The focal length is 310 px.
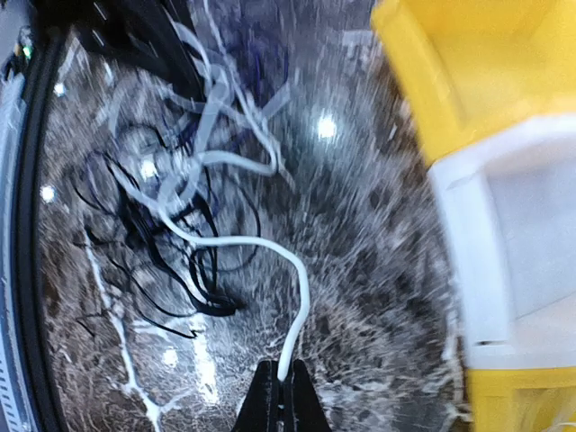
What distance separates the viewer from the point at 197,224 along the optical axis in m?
0.206

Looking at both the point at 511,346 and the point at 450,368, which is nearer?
the point at 511,346

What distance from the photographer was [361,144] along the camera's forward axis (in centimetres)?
19.8

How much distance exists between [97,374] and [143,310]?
0.080 metres

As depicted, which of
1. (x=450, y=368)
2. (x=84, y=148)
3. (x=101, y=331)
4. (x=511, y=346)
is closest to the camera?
(x=511, y=346)

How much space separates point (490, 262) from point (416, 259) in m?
0.053

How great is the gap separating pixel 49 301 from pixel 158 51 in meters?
0.236

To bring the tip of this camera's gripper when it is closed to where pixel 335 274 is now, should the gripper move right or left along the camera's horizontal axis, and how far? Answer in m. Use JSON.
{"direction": "right", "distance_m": 0.034}

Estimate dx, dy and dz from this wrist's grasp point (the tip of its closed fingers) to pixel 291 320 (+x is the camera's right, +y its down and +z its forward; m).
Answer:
(0.007, 0.013, 0.093)

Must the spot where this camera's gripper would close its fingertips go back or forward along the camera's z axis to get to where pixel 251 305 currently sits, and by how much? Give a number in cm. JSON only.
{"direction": "forward", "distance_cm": 9.8}

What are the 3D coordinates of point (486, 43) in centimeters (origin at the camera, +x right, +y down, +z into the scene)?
(17.4, -14.6, 19.1)

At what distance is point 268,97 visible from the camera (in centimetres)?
21.4

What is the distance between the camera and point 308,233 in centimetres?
19.4

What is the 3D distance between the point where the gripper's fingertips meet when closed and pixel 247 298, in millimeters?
102

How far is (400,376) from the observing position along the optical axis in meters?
0.169

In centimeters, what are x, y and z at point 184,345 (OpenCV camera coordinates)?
(-6.5, 8.9, 19.4)

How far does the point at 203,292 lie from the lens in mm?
198

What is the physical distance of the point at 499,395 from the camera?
11.8 cm

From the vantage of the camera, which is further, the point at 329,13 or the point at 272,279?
the point at 329,13

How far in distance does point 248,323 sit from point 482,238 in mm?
148

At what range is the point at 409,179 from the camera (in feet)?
0.619

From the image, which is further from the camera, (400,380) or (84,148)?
(84,148)

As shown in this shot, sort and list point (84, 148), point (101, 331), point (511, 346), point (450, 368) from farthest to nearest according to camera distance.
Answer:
point (84, 148) → point (101, 331) → point (450, 368) → point (511, 346)

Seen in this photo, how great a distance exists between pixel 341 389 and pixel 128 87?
29.4 cm

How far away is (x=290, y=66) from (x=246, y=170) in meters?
0.089

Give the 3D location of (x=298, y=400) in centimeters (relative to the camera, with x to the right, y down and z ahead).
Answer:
(0.5, 4.7, 6.9)

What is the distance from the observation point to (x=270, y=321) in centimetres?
18.8
